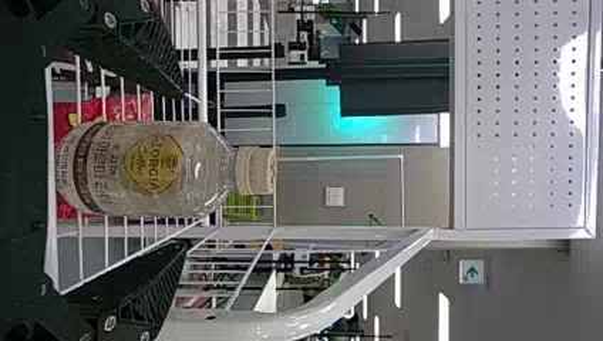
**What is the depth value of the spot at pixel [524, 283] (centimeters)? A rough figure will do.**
approx. 232 centimeters

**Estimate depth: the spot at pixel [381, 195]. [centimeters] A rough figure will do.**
approx. 204 centimeters

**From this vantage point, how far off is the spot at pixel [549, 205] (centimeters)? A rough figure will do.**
approx. 41 centimeters

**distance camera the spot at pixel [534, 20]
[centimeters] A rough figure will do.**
approx. 40 centimeters

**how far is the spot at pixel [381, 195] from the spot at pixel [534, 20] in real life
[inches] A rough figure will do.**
approx. 67 inches

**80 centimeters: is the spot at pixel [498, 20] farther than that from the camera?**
no

